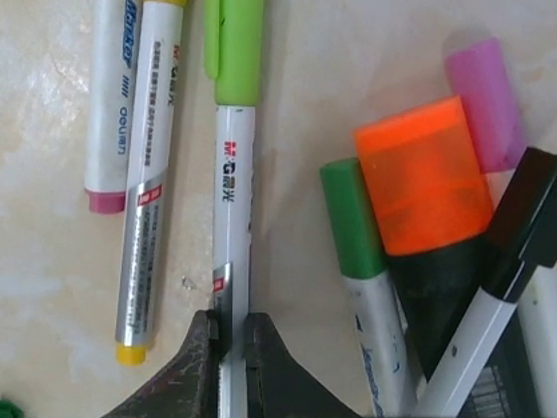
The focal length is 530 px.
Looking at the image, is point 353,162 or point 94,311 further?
point 94,311

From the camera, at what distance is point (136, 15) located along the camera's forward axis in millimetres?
133

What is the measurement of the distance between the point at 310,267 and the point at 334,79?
0.167 feet

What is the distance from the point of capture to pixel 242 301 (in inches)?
5.51

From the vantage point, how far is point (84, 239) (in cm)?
15.4

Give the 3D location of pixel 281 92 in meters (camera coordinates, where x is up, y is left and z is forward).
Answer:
(0.030, -0.001, 0.140)

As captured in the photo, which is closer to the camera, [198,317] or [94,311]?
[198,317]

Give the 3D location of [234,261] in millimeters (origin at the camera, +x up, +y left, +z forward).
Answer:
(-14, 12, 137)

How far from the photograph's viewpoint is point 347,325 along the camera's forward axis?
15.0 cm

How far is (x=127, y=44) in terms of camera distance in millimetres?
133

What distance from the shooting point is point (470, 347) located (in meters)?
0.12

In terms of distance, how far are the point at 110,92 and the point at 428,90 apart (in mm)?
81

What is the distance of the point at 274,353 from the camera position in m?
0.10

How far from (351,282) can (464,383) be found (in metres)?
0.04

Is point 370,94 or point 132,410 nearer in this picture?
point 132,410

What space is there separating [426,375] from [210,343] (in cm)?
6.2

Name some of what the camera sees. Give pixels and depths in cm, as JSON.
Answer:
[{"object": "yellow-capped pen", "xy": [151, 150], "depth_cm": 13.6}, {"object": "purple cap", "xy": [484, 103], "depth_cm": 12.4}, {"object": "orange-capped highlighter", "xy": [424, 176], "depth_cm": 12.4}, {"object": "dark-green pen", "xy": [358, 257], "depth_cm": 13.5}, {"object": "black-capped pen", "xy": [528, 223], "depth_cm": 11.5}, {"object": "pink-ended pen", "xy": [110, 70], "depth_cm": 13.3}]

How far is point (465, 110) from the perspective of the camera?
12.6cm
